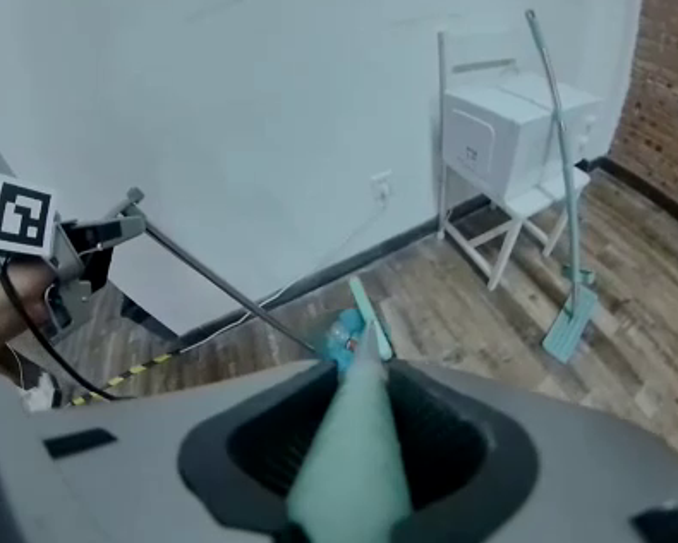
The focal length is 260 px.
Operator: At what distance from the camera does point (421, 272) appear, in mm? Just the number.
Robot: 1087
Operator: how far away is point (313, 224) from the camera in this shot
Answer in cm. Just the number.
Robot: 92.0
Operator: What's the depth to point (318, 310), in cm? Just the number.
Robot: 110.2
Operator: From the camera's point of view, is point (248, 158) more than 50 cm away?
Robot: yes
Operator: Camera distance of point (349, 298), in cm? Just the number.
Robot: 110.0
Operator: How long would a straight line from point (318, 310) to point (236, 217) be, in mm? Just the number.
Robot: 512
